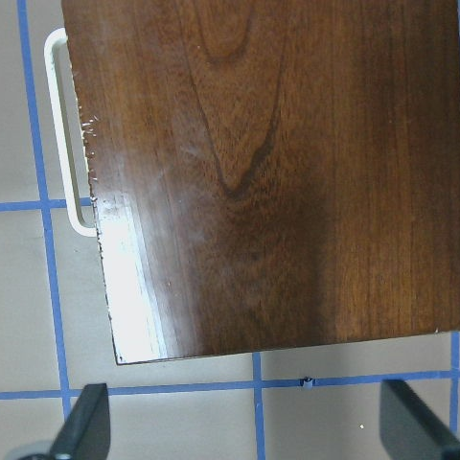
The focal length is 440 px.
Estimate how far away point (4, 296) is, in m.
0.547
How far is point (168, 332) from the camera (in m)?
0.318
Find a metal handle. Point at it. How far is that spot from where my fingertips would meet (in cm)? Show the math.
Where the fingertips would meet: at (241, 391), depth ≈ 16.0 cm
Metal handle: at (57, 38), depth ≈ 35.2 cm
Ahead = object depth − fingertip depth = 35.2 − 16.0 = 19.2 cm
Right of the fingertips ≈ -13.0 cm
Down from the fingertips ≈ -21.0 cm
Distance = √(ahead² + right² + down²) = √(19.2² + (-13.0)² + (-21.0)²) = 31.3 cm
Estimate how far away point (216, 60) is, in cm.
29.7
